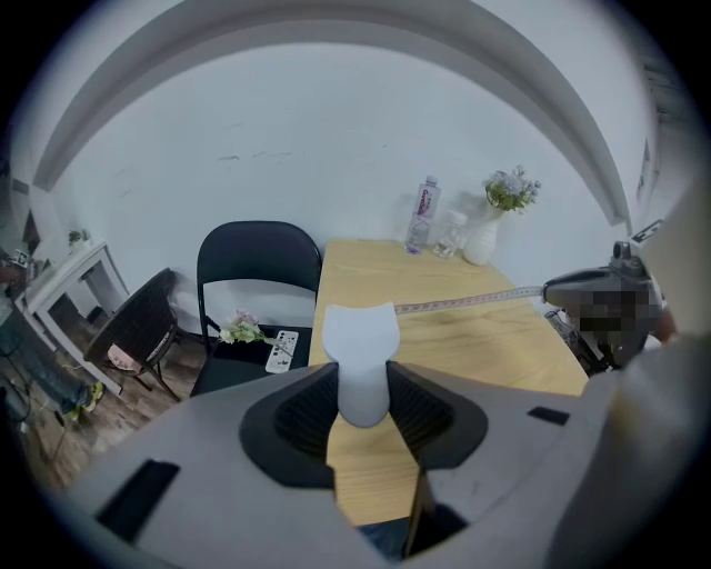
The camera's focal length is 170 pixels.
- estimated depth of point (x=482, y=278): 17 inches
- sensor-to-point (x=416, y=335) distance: 10 inches
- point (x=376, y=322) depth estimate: 5 inches
